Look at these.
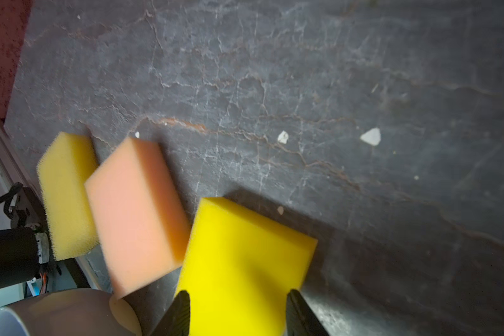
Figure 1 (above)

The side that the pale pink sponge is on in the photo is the left.
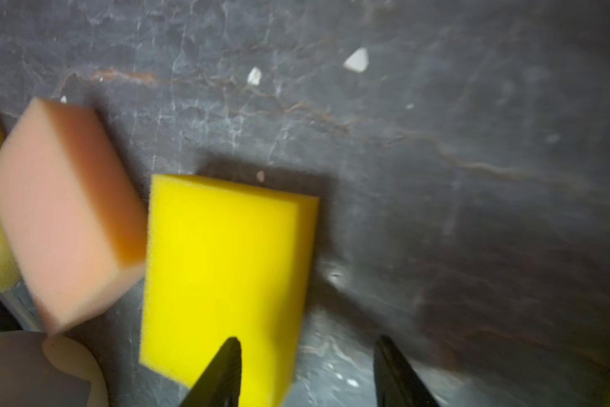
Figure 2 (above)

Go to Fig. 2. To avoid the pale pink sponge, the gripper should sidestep right.
